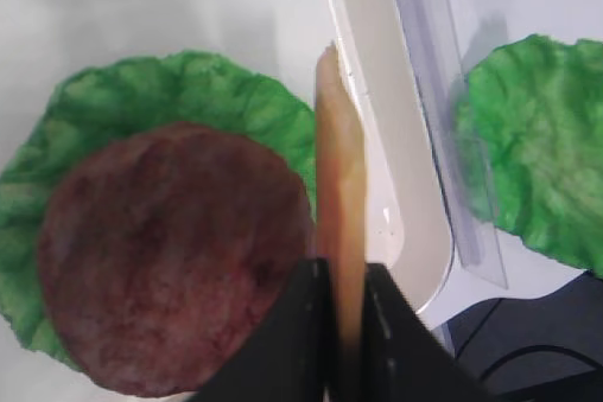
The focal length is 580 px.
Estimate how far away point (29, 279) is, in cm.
18.0
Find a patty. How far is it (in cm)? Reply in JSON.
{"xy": [176, 231], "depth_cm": 17.2}
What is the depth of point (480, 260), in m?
0.281
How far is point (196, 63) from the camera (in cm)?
19.3
